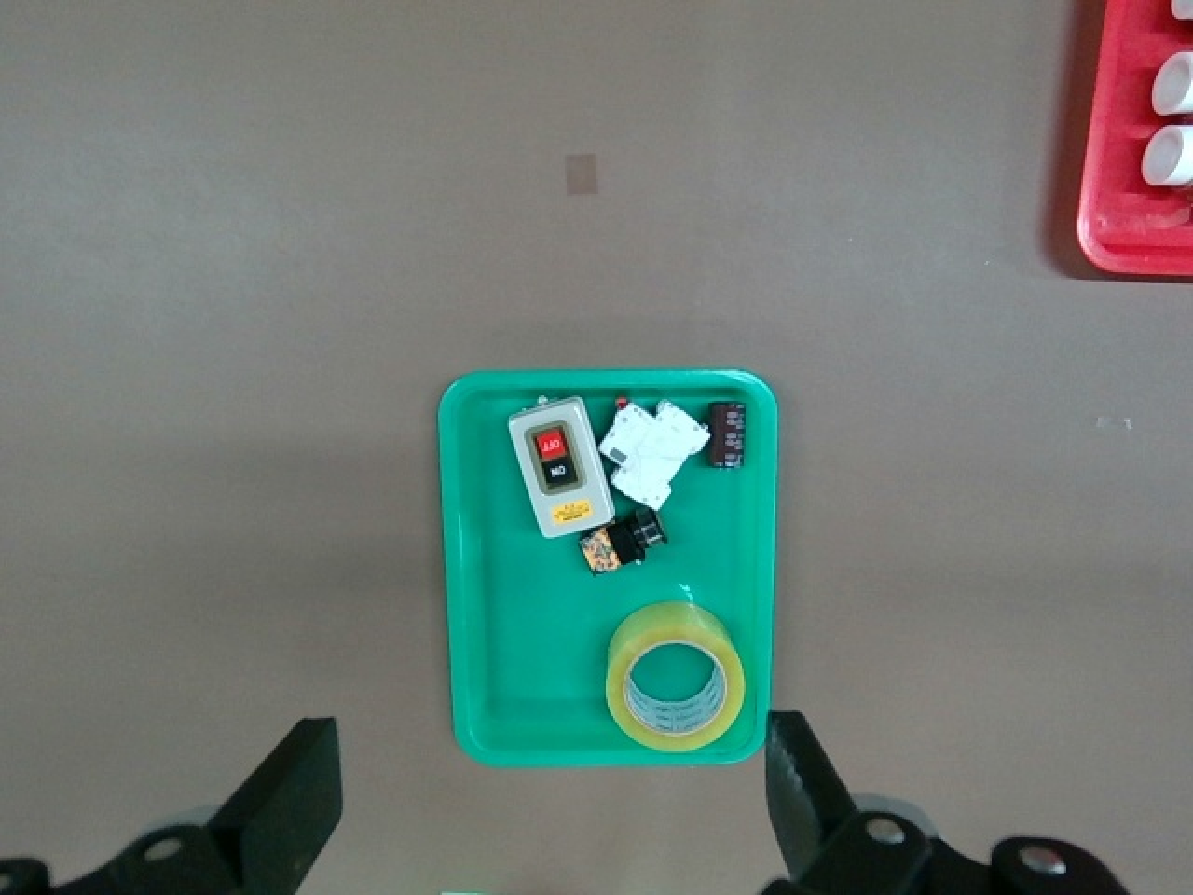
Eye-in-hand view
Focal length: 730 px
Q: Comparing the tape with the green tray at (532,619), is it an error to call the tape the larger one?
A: yes
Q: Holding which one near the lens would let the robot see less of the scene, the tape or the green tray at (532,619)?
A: the green tray
